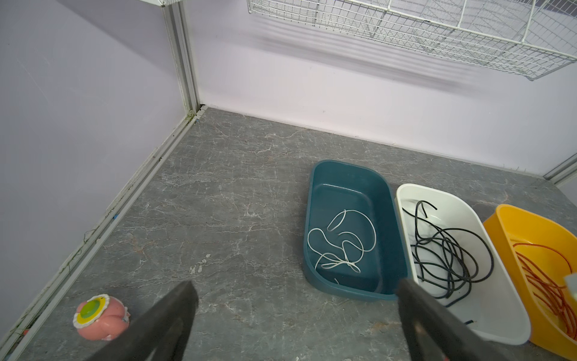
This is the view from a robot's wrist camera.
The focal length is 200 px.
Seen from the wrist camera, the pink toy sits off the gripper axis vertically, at 14.0 cm down.
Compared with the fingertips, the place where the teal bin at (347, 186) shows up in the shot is higher.
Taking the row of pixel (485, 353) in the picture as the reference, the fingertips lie above it.
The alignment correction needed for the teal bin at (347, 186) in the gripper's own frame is 13.1 cm right and 13.5 cm down.
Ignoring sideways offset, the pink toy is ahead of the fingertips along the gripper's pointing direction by 7.7 cm.
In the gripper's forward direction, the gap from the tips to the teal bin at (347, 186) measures 34.3 cm.
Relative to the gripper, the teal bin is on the right.
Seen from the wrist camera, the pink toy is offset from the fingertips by 20.9 cm left.
